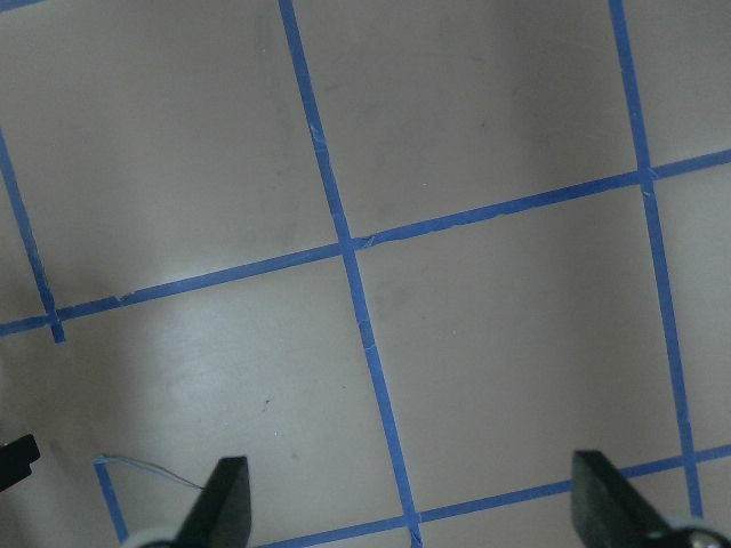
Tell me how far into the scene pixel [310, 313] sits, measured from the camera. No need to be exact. 43cm.
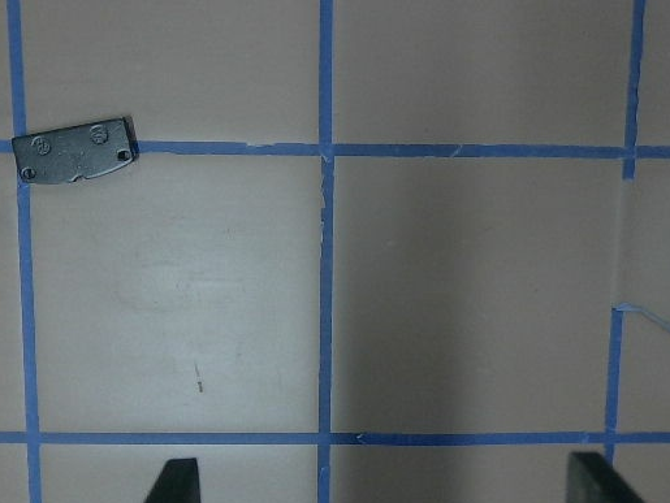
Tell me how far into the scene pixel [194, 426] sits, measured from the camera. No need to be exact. 50cm.
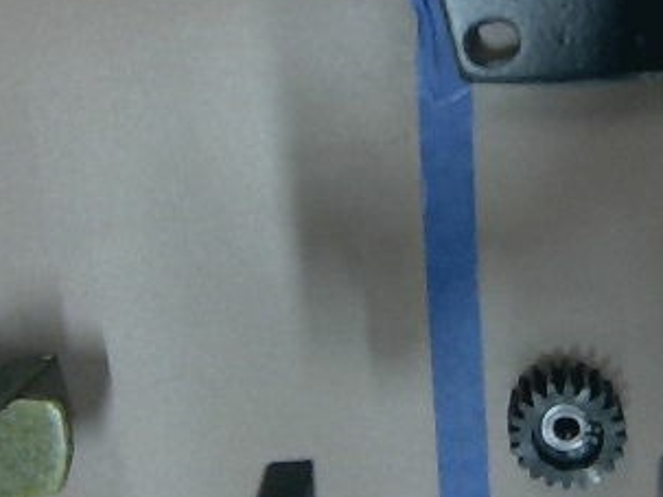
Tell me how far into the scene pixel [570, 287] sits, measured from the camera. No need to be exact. 19cm.
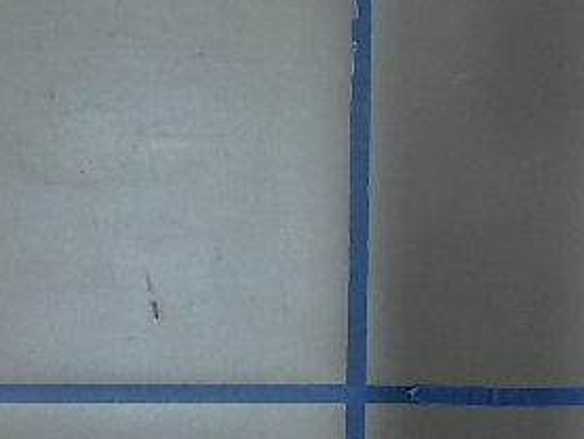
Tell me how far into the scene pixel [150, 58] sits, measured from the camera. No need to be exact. 48cm.
